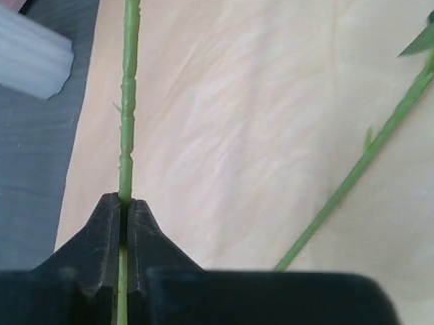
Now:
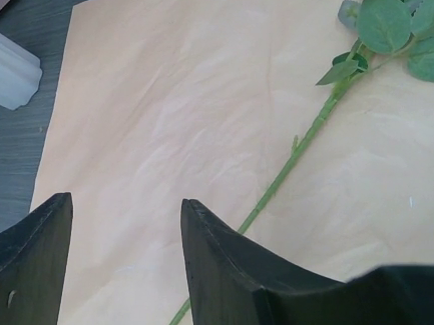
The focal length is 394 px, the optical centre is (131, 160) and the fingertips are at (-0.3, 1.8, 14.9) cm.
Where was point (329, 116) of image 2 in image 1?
[420, 98]
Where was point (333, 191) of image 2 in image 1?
[422, 206]
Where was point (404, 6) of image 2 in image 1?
out of view
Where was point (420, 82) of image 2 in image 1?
out of view
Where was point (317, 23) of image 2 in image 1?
out of view
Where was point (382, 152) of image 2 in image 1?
out of view
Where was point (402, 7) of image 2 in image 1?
out of view
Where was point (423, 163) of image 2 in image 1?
out of view
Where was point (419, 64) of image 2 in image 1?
out of view
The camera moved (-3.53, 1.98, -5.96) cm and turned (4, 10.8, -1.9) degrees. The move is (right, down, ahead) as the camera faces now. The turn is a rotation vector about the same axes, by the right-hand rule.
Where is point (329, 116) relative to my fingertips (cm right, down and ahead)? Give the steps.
Match in image 1: (420, 98)
Lens distortion: small
Corrected for the turn = (420, 98) rotated by (-4, -10.8, 1.9) degrees = (318, 138)
Parallax in y = 138 - 116 = 22 px
Pixels from centre = 138 - 160 = -22 px
Depth = (focal length · move down - pixels from centre · move ahead) / parallax = (394 · 1.98 - (-22) · (-5.96)) / 22 = (780.12 - 131.12) / 22 = 649 / 22 = 29.5 cm
Right of the camera = (x - centre x) · depth / focal length = (329 - 131) · 29.5 / 394 = 14.8 cm
Down from the camera = (y - centre y) · depth / focal length = (116 - 160) · 29.5 / 394 = -3.3 cm
Offset = (right, down, depth) - fingertips = (14.8, -3.3, 29.5) - (-0.3, 1.8, 14.9) = (15.1, -5.1, 14.6) cm
Is that point where the fingertips would close? no
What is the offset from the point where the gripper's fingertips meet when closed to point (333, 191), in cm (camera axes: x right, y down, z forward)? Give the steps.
Match in image 1: (422, 206)
Lens distortion: small
Corrected for the turn = (422, 206) rotated by (-4, -10.8, 1.9) degrees = (321, 235)
Parallax in y = 235 - 191 = 44 px
Pixels from centre = 235 - 160 = 75 px
Depth = (focal length · move down - pixels from centre · move ahead) / parallax = (394 · 1.98 - 75 · (-5.96)) / 44 = (780.12 - (-447)) / 44 = 1227.12 / 44 = 27.9 cm
Right of the camera = (x - centre x) · depth / focal length = (333 - 131) · 27.9 / 394 = 14.3 cm
Down from the camera = (y - centre y) · depth / focal length = (191 - 160) · 27.9 / 394 = 2.2 cm
Offset = (right, down, depth) - fingertips = (14.3, 2.2, 27.9) - (-0.3, 1.8, 14.9) = (14.6, 0.4, 13.0) cm
Is that point where the fingertips would close? no
